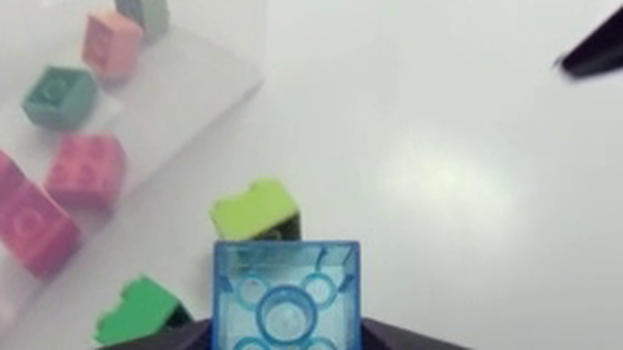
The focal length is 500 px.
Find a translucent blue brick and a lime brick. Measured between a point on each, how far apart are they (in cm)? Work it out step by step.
Translucent blue brick: pixel (287, 315), depth ≈ 10.4 cm
Lime brick: pixel (258, 208), depth ≈ 19.6 cm
Difference in the image plane ≈ 2.4 cm
Depth difference = 19.6 - 10.4 = 9.2 cm
Total distance = √(difference in the image plane² + depth difference²) = √(2.4² + 9.2²) = 9.5 cm
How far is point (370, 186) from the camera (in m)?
0.235
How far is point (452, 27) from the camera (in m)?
0.293
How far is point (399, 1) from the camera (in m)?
0.309
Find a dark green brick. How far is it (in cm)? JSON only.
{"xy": [137, 307], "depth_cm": 17.7}
